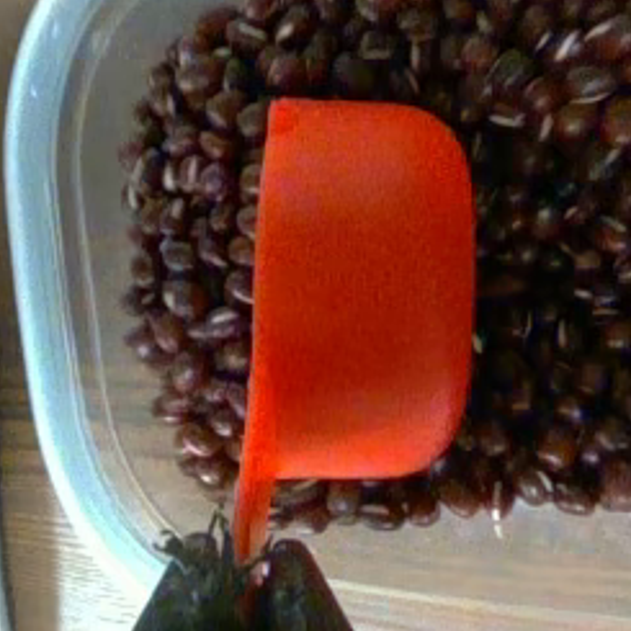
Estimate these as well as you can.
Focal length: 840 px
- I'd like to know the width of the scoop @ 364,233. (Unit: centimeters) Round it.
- 3 cm
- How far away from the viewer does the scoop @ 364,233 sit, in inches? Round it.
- 4 in
